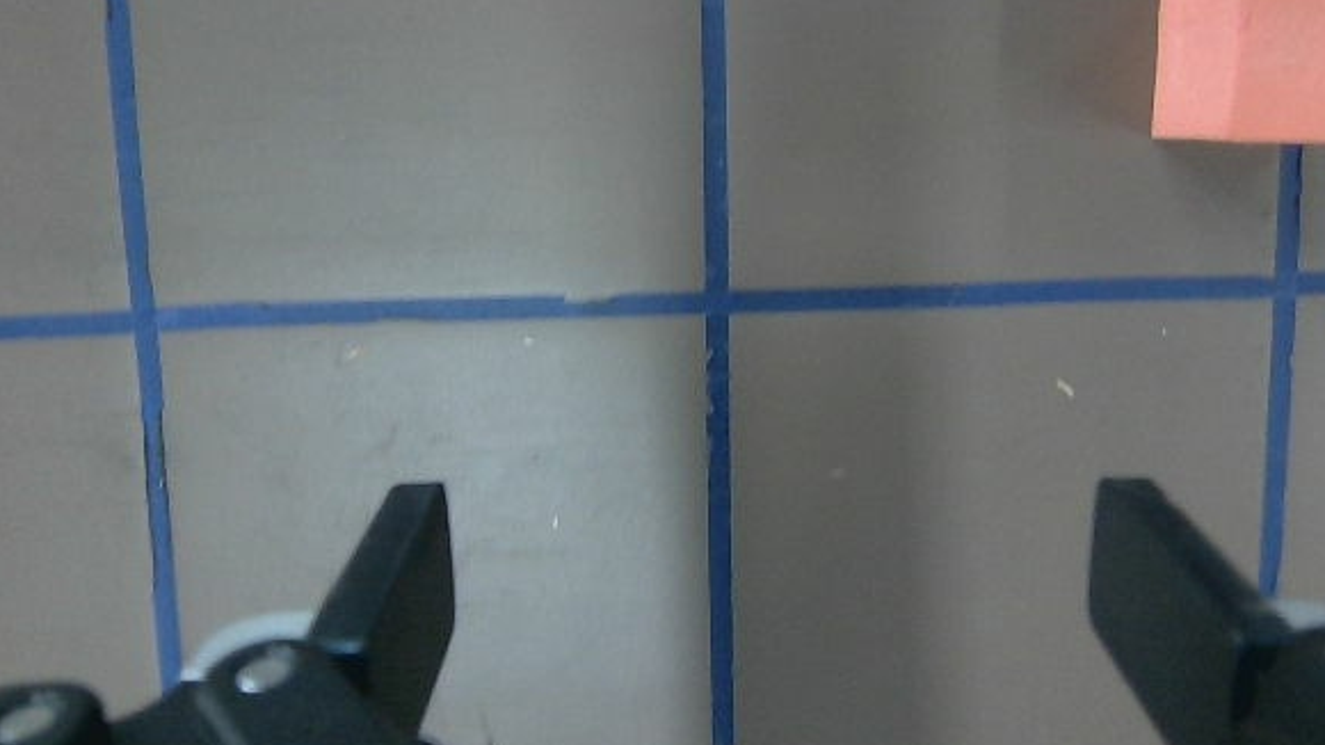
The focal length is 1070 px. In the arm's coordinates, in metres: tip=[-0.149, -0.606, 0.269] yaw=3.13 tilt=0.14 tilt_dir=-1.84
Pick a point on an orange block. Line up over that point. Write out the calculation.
Orange block: pixel (1271, 44)
Going straight down, the gripper lands at: (712, 288)
Gap right in the image ≈ 0.200 m
Gap up in the image ≈ 0.092 m
Image right, in the arm's axes = (cos(yaw), sin(yaw)) = (cos(3.13), sin(3.13)) = (-1.000, 0.012)
Image up, in the arm's axes = (-sin(yaw), cos(yaw)) = (-0.012, -1.000)
Move = gap right · image right + gap up · image up = 0.200 · (-1.000, 0.012) + 0.092 · (-0.012, -1.000) = (-0.201, -0.090) m
New position = tip + move = (-0.149, -0.606) + (-0.201, -0.090) = (-0.350, -0.696) m
Length of the move = √((-0.201)² + (-0.090)²) = 0.220 m
Already lined up (within 0.02 m)? 0.220 ≥ 0.02, so no
